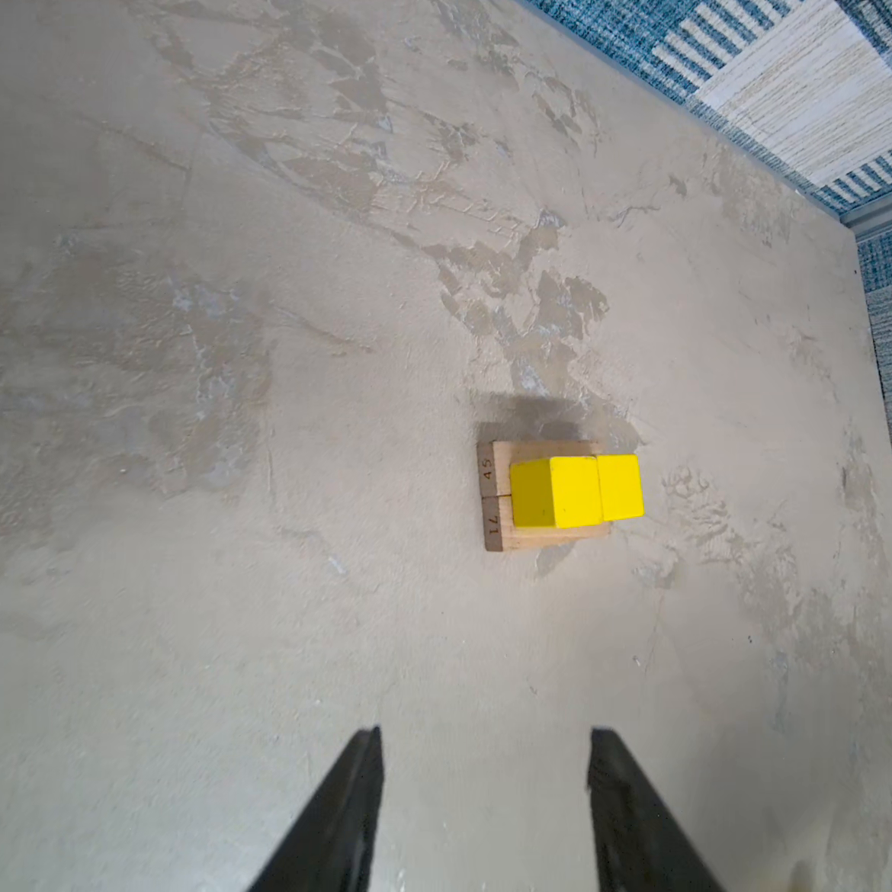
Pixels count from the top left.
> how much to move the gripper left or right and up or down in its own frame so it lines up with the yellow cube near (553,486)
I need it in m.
Move the gripper 0.03 metres right and 0.04 metres down.
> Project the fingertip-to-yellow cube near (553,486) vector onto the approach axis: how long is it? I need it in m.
About 0.13 metres.
